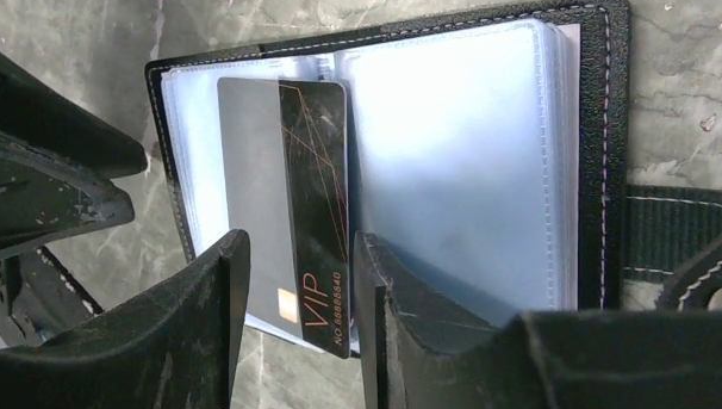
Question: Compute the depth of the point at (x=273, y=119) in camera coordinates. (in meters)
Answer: 0.155 m

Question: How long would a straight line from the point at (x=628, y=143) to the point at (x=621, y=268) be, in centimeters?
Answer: 2.7 cm

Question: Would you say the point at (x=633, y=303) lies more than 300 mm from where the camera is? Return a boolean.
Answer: False

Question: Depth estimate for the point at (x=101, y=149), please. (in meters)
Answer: 0.199 m

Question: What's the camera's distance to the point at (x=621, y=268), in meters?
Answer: 0.118 m

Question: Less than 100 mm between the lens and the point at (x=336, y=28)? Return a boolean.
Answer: False

